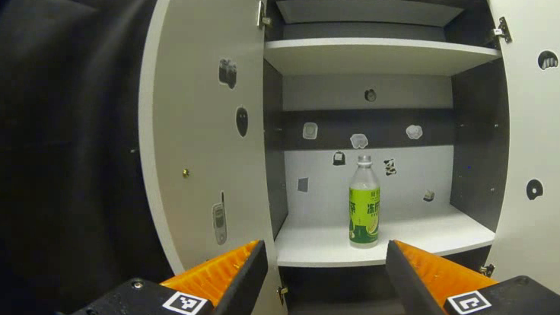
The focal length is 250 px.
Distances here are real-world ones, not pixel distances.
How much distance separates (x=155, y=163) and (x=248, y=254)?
0.088m

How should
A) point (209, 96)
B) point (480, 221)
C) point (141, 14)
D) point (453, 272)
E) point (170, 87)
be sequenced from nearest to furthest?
1. point (453, 272)
2. point (170, 87)
3. point (209, 96)
4. point (480, 221)
5. point (141, 14)

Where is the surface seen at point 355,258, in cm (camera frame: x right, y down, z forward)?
(13.4, 22.3, 41.3)

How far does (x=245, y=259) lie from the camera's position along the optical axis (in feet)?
0.452

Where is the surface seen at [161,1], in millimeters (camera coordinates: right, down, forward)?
(-99, -127, 133)

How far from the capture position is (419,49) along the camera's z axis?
348 millimetres

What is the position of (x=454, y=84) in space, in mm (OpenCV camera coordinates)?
(486, -232, 526)

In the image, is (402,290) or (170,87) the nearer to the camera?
(402,290)

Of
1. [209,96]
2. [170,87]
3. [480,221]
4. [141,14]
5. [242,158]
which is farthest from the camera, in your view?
[141,14]

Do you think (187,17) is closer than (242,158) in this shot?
Yes

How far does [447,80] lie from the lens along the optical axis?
0.548 m

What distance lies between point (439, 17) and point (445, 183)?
21.70 inches

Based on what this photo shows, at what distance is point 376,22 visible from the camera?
555 mm

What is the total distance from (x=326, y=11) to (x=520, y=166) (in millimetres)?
597

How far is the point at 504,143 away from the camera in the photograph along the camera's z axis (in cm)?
32.5

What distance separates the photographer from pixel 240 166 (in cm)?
29.5

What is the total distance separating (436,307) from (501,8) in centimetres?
54.2

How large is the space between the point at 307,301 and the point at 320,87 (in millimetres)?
634

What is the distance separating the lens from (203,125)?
20.9cm

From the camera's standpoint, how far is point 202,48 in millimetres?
195

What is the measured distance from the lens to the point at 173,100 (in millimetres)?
163

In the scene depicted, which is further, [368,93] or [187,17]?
[368,93]
